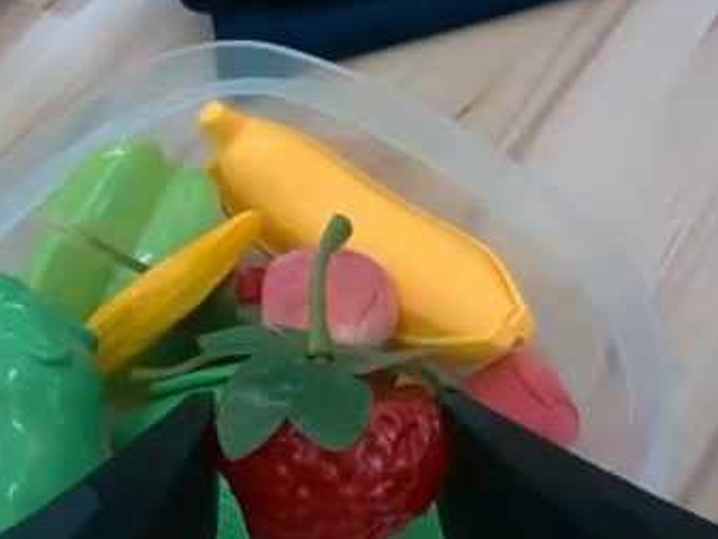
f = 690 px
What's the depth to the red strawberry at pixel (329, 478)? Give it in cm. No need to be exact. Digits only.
9
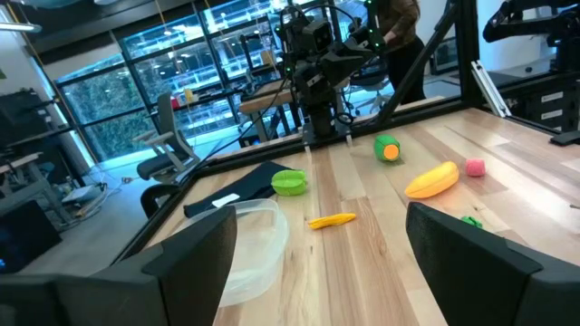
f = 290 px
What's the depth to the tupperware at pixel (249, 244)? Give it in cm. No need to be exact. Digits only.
43
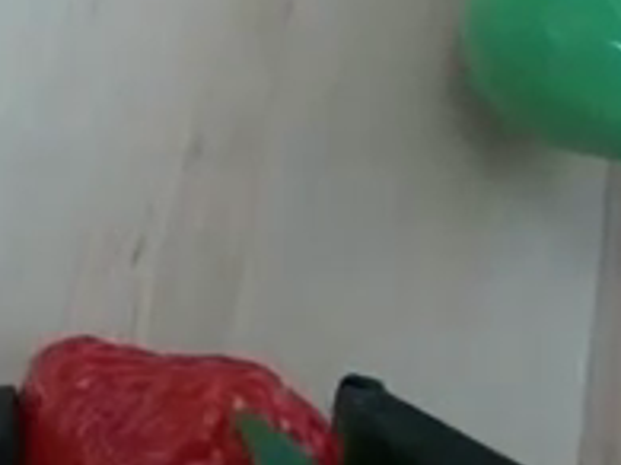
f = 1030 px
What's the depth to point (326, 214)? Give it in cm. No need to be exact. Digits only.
13
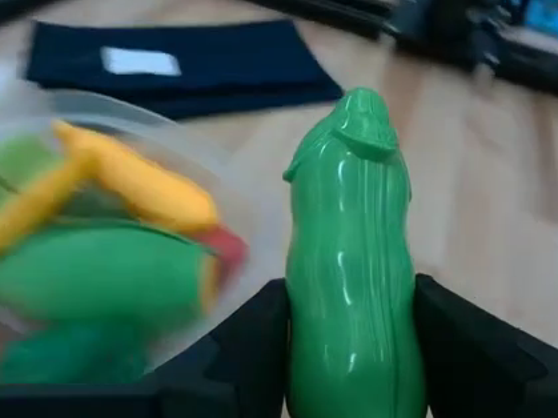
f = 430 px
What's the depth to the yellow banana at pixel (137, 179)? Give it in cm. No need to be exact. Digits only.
22
